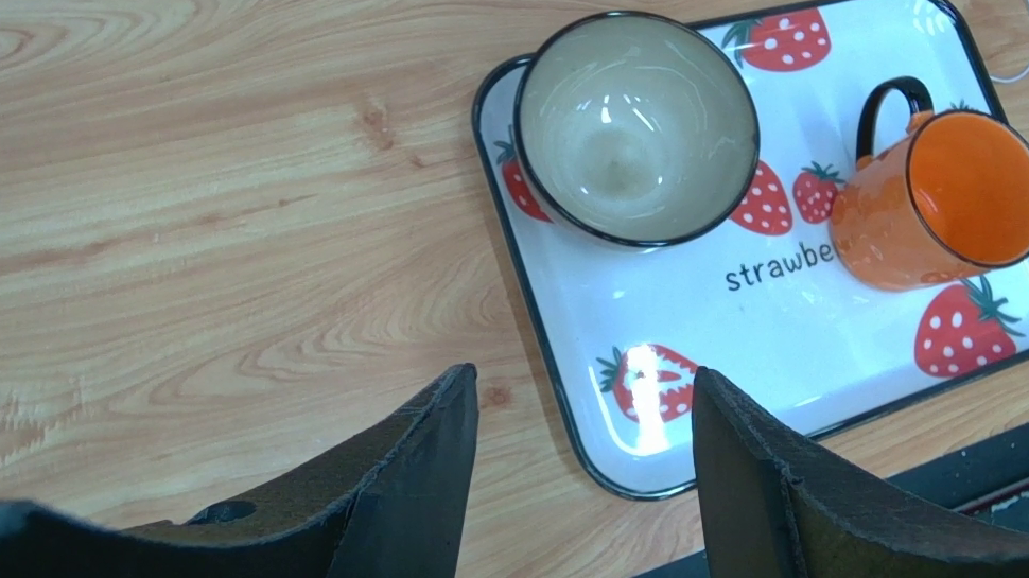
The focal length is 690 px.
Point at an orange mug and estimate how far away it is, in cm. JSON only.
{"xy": [943, 199], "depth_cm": 42.4}
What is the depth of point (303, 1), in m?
0.402
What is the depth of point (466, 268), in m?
0.391
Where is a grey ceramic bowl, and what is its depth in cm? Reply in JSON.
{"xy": [637, 115], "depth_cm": 40.6}
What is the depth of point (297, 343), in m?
0.365
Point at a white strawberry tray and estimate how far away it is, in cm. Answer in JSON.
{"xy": [740, 300], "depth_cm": 41.8}
